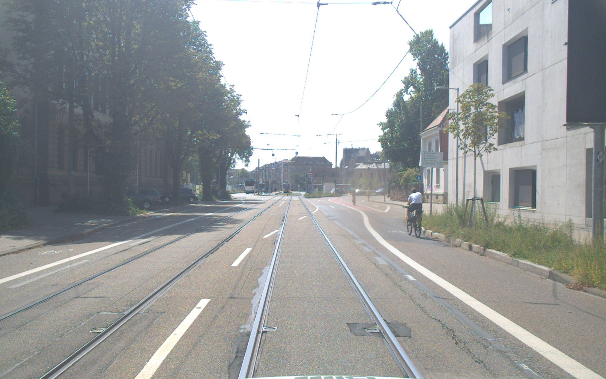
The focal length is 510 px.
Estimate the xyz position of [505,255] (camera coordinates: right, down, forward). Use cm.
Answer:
(470, 155, 1210)

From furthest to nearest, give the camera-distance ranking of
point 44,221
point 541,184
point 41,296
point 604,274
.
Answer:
point 541,184 > point 44,221 > point 604,274 > point 41,296

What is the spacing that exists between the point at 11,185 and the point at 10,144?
5.08ft

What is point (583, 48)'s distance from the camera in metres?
10.1

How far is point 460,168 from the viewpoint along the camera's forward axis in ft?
121

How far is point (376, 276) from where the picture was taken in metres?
9.14

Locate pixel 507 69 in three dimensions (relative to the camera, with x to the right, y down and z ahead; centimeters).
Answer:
(1149, -643, 2932)

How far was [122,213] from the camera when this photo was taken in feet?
92.5

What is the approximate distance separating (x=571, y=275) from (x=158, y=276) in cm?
744

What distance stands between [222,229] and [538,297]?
42.4ft

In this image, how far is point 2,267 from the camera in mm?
10644

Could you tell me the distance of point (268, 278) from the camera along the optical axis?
8859 mm

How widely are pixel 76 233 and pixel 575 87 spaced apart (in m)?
15.6

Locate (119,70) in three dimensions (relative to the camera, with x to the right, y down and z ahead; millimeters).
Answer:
(-9094, -5315, 24553)

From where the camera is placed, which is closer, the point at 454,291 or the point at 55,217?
the point at 454,291

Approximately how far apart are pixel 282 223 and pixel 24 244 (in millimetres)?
10376

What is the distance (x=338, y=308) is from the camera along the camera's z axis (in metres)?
6.70

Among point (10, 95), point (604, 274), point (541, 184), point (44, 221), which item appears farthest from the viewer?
point (541, 184)

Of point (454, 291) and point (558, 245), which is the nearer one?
point (454, 291)

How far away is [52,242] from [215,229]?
545 cm

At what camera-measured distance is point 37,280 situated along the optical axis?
8691 mm

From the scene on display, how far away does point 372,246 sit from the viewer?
13.7 metres
